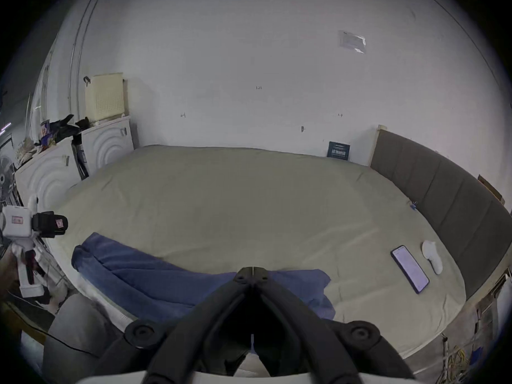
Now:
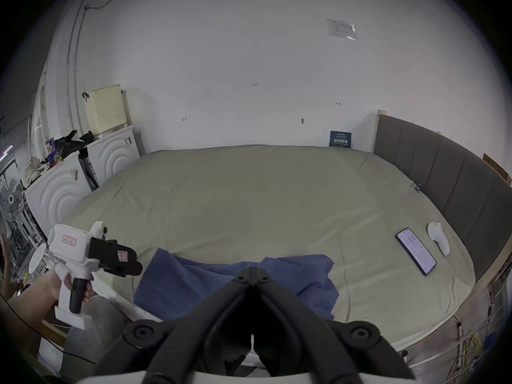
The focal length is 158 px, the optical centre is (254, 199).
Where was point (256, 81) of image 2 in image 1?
[260, 85]
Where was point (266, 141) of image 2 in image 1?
[263, 146]
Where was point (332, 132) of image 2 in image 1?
[331, 143]
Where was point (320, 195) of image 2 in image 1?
[316, 206]
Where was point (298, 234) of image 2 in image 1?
[292, 247]
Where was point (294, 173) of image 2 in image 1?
[291, 182]
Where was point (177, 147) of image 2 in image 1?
[172, 144]
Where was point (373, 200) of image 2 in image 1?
[369, 216]
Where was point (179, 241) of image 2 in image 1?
[166, 244]
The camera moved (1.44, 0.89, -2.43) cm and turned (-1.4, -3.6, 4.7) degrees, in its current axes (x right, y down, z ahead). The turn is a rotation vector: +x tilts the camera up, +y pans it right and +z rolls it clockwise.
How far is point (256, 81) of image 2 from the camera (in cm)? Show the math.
Match in image 1: (260, 85)
Lens distortion: too large to triangulate
Depth by eye: about 94.0 cm
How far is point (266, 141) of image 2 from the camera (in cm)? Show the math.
Match in image 1: (263, 146)
Lens distortion: small
Without the rotation = (263, 146) rotated by (1.4, 3.6, -4.7) degrees = (269, 140)
Disparity in x = 269 - 266 = 3 px, too small to triangulate
Depth by eye: about 118.8 cm
